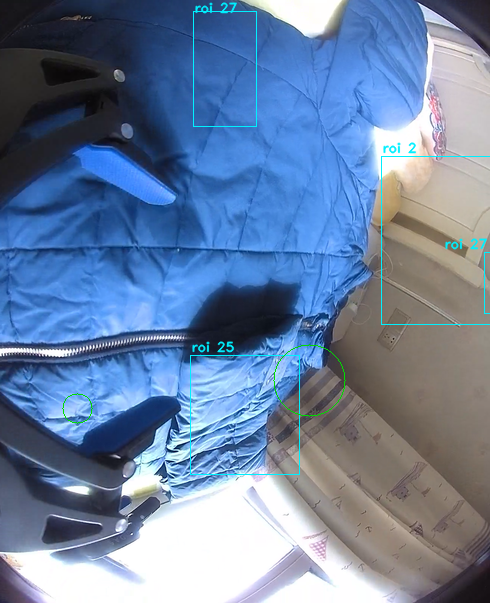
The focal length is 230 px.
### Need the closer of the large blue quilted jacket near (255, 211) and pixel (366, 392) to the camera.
the large blue quilted jacket near (255, 211)

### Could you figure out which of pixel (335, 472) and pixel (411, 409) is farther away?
pixel (411, 409)

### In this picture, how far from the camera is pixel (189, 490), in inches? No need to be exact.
~10 inches

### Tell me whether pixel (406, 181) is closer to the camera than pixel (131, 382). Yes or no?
no

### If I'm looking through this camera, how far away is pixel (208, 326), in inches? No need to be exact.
~7 inches

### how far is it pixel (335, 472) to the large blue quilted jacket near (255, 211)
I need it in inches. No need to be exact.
~29 inches

